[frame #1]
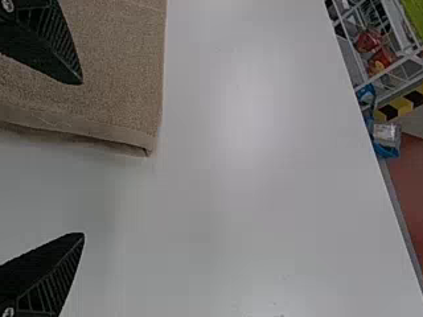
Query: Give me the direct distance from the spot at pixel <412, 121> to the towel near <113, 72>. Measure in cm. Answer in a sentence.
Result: The direct distance between the spot at pixel <412, 121> and the towel near <113, 72> works out to 256.6 cm.
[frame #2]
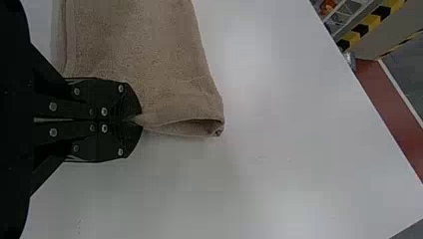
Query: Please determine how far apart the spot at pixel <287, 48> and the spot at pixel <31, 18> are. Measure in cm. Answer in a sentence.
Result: The real-world distance between the spot at pixel <287, 48> and the spot at pixel <31, 18> is approximately 38.5 cm.
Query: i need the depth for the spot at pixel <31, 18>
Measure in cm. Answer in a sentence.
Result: From the look of it, the spot at pixel <31, 18> is 23.7 cm from the camera.
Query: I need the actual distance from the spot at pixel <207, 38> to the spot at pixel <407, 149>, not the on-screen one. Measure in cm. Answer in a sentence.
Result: distance from the spot at pixel <207, 38> to the spot at pixel <407, 149> is roughly 249.5 cm
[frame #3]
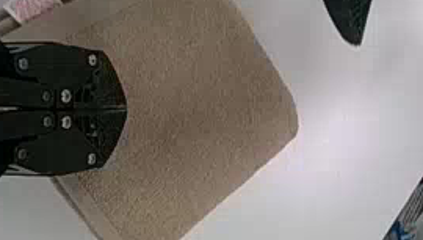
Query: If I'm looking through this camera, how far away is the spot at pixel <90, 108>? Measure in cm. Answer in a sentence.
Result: The distance from the camera to the spot at pixel <90, 108> is 17.8 cm.
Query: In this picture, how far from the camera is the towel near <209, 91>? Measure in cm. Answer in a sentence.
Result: Looking through the camera, the towel near <209, 91> is about 23.7 cm away.
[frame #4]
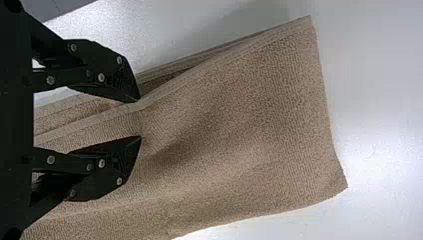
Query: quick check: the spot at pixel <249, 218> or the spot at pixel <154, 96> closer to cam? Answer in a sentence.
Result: Of the spot at pixel <249, 218> and the spot at pixel <154, 96>, the one in front from the camera's view is the spot at pixel <154, 96>.
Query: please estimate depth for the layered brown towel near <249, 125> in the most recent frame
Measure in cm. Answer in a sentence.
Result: The estimated depth of the layered brown towel near <249, 125> in the most recent frame from the camera is 20.6 cm.
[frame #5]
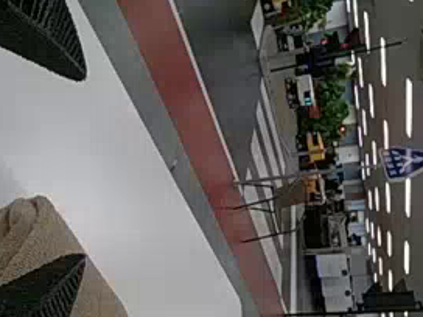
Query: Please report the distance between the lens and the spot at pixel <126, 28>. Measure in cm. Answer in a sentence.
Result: The estimated depth of the spot at pixel <126, 28> from the camera is 215.6 cm.
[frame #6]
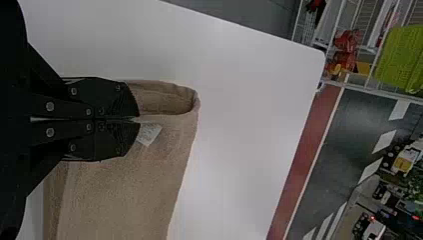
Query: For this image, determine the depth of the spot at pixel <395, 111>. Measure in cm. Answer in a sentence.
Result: The spot at pixel <395, 111> appears at a camera distance of 543.6 cm.
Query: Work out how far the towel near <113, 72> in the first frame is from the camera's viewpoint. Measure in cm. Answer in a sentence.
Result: Relative to the camera, the towel near <113, 72> in the first frame sits at a depth of 29.7 cm.
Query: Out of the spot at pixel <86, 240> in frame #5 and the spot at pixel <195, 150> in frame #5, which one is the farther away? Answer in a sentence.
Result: Of the pair the spot at pixel <86, 240> in frame #5 and the spot at pixel <195, 150> in frame #5, the one farther out is the spot at pixel <195, 150> in frame #5.
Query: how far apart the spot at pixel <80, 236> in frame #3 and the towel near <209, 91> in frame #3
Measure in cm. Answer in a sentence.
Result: A straight line from the spot at pixel <80, 236> in frame #3 to the towel near <209, 91> in frame #3 would be 14.6 cm long.
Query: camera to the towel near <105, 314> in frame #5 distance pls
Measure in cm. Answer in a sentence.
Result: The towel near <105, 314> in frame #5 lies at roughly 27.0 cm from the camera.
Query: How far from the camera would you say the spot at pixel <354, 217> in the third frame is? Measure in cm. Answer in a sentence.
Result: Looking through the camera, the spot at pixel <354, 217> in the third frame is about 41.2 cm away.
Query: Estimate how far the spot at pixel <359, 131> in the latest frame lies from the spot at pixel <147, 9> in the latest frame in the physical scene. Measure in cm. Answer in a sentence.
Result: The estimated distance from the spot at pixel <359, 131> in the latest frame to the spot at pixel <147, 9> in the latest frame is 478.8 cm.
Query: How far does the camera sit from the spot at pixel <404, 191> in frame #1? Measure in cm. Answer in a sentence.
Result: From where the picture was taken, the spot at pixel <404, 191> in frame #1 is about 216.0 cm away.
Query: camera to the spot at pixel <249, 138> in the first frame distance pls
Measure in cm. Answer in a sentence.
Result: From the lens, the spot at pixel <249, 138> in the first frame is about 37.5 cm away.
